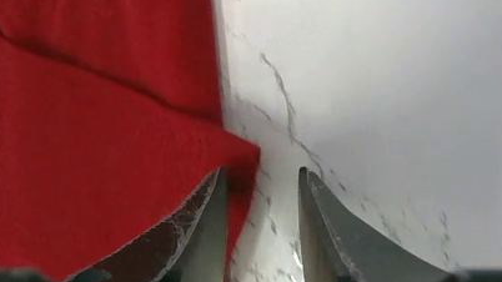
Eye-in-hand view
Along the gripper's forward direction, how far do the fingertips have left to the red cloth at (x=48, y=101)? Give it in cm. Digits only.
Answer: 4.5
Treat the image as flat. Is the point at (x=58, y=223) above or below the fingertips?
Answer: below
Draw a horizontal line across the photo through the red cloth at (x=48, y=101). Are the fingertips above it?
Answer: no
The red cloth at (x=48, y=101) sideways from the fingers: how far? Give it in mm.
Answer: 83 left
